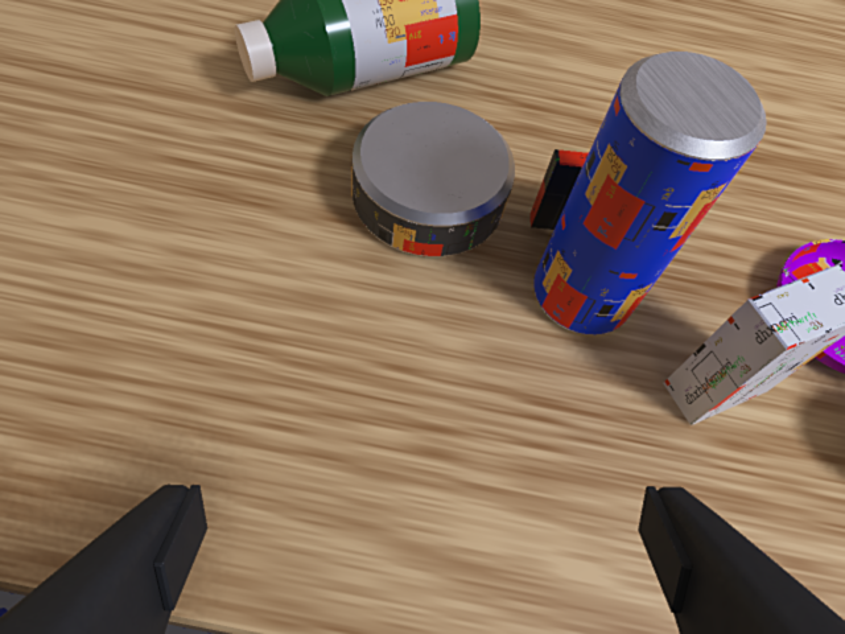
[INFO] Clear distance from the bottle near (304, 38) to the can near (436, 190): 32 mm
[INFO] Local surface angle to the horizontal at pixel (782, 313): 0°
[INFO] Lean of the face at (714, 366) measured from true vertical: 0°
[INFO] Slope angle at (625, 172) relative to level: 90°
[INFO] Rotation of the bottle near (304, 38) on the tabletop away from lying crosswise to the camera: 26°
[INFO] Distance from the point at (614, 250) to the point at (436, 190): 97 mm
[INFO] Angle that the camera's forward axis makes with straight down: 30°
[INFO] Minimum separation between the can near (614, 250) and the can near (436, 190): 30 mm
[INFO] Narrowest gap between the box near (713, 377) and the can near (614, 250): 34 mm
